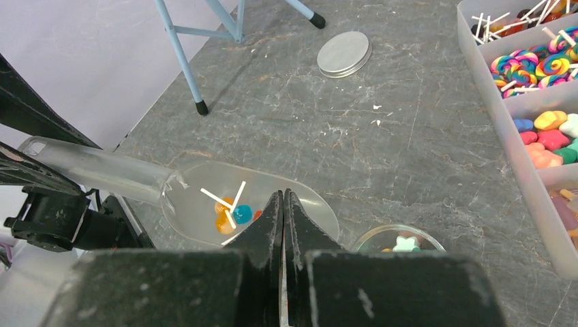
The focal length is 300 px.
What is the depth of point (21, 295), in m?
0.574
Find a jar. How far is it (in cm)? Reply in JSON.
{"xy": [399, 240], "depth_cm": 26.7}
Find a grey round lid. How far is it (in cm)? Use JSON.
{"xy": [344, 54], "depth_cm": 44.3}
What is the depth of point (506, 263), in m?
0.248
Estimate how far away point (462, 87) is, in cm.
34.1
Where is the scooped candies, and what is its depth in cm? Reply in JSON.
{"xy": [235, 212], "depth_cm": 20.8}
